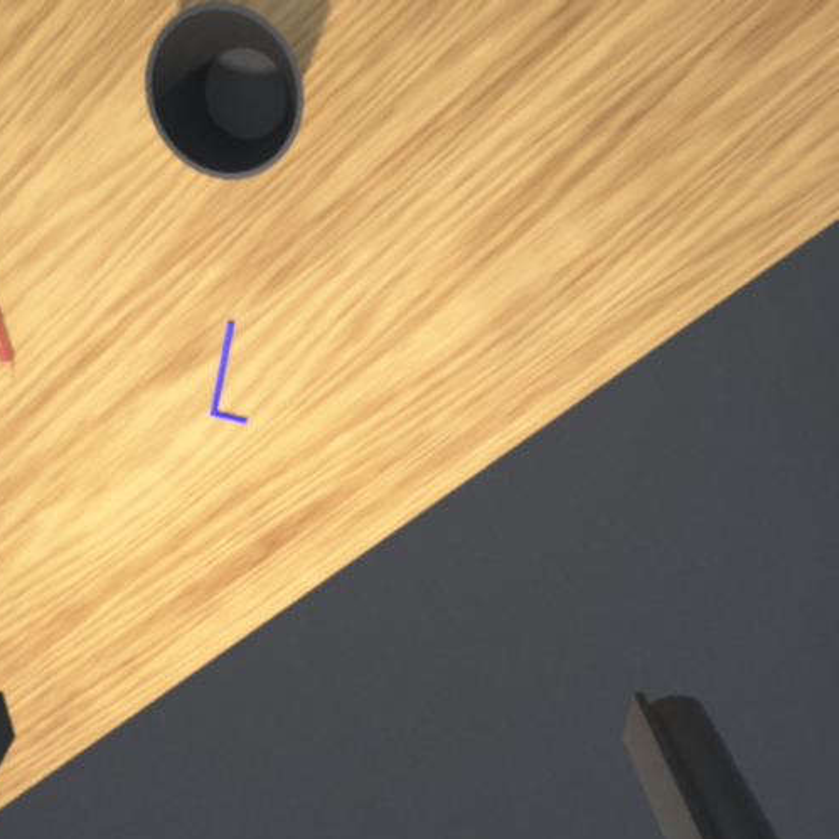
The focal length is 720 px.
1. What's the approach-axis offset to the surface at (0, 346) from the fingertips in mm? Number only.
372
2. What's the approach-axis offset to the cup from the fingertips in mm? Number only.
378
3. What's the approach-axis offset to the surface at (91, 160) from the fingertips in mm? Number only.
382
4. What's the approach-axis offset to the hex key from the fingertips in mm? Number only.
379
